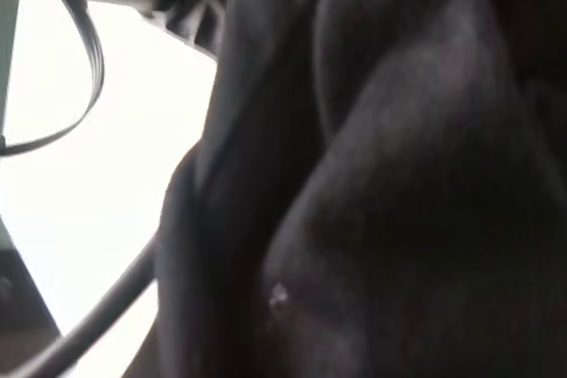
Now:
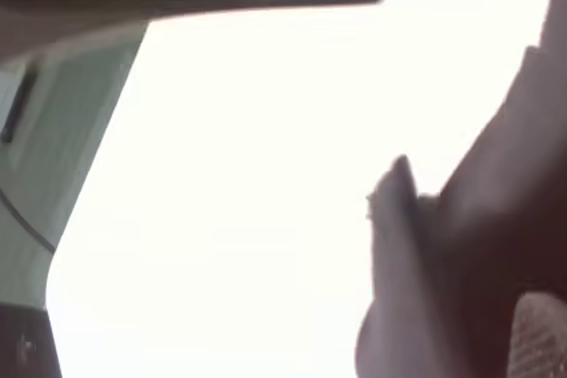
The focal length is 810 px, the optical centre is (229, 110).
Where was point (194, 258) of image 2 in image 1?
[108, 136]
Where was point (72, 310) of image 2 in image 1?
[25, 222]
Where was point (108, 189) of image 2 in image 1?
[26, 107]
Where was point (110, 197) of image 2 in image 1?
[29, 113]
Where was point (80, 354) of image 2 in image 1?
[41, 255]
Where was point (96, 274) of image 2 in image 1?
[36, 184]
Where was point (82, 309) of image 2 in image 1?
[32, 218]
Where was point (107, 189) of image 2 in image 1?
[25, 107]
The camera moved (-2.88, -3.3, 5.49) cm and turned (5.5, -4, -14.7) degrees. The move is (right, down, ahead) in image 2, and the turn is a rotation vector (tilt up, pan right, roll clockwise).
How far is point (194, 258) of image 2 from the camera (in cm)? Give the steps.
Same point in image 1: (108, 136)
Lens distortion: small
Without the rotation = (108, 136) rotated by (-5.5, 4, 14.7) degrees = (152, 189)
Parallax in y = 189 - 258 = -69 px
Pixels from centre = 189 - 110 = 79 px
Depth = (focal length × move down - pixels from centre × move ahead) / parallax = (810 × (-3.3) - 79 × 5.49) / (-69) = (-2673 - 433.71) / (-69) = -3106.71 / (-69) = 45.0 cm
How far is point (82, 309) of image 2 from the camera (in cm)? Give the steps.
Same point in image 1: (32, 218)
Lens distortion: small
Without the rotation = (32, 218) rotated by (-5.5, 4, 14.7) degrees = (57, 249)
Parallax in y = 249 - 309 = -60 px
Pixels from centre = 249 - 110 = 139 px
Depth = (focal length × move down - pixels from centre × move ahead) / parallax = (810 × (-3.3) - 139 × 5.49) / (-60) = (-2673 - 763.11) / (-60) = -3436.11 / (-60) = 57.3 cm
